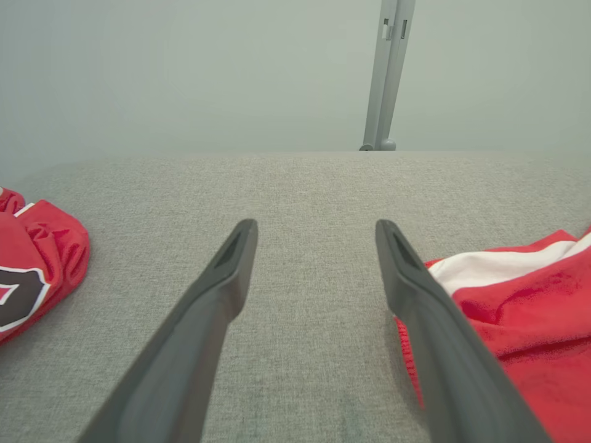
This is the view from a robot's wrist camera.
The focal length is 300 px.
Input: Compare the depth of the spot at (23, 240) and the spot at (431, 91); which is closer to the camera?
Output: the spot at (23, 240)
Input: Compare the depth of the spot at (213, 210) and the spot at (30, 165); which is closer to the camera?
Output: the spot at (213, 210)
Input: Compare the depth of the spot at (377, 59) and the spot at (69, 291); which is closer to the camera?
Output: the spot at (69, 291)
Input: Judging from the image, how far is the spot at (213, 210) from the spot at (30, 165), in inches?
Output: 27.8 in
